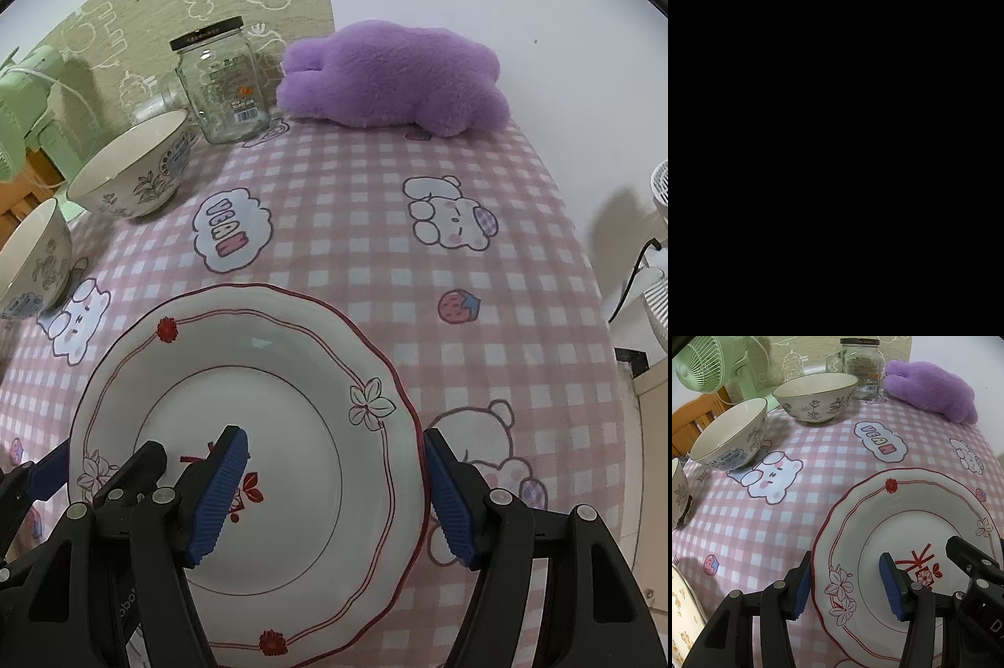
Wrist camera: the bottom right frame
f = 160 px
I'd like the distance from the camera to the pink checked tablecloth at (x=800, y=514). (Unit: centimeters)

15.4 centimeters

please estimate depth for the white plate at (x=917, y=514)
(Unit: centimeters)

13.6 centimeters

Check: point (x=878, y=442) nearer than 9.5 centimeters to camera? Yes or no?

no

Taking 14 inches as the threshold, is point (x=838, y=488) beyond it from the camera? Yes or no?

no

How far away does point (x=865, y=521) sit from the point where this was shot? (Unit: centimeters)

12.5 centimeters

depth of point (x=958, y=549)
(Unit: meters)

0.082 meters

